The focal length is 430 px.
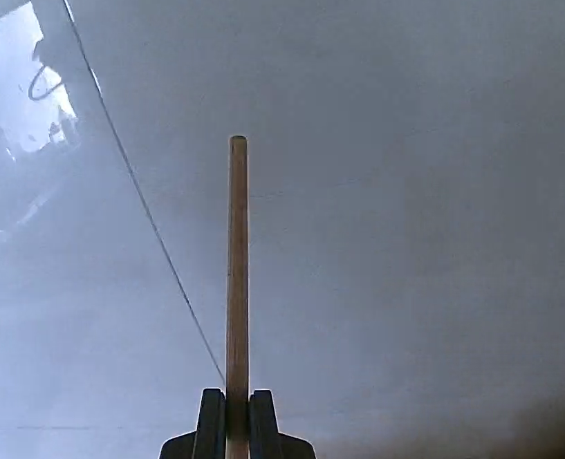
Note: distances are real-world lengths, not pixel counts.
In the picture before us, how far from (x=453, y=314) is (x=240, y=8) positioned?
0.548 ft

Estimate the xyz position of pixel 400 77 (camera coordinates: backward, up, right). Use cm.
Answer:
(-15.0, 5.8, 4.5)

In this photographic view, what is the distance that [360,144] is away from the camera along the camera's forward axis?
163 millimetres

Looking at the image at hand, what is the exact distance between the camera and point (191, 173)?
0.169m

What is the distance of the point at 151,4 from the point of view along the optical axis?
13.7cm

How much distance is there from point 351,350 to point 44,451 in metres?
0.266

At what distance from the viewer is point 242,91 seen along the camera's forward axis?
0.504 ft

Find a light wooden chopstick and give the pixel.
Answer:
(238, 267)

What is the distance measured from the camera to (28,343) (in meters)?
0.215

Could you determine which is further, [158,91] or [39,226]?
[39,226]

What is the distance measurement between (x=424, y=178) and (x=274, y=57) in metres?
0.075

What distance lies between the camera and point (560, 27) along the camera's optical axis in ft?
0.440

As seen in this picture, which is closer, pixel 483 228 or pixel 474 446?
pixel 483 228

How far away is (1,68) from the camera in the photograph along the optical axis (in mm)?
142

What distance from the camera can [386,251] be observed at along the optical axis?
0.184 meters

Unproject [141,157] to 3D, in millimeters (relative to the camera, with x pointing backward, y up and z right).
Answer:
(-165, 30, -56)

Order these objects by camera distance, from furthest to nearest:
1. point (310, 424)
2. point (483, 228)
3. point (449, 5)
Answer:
point (310, 424), point (483, 228), point (449, 5)

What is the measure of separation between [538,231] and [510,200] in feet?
0.081
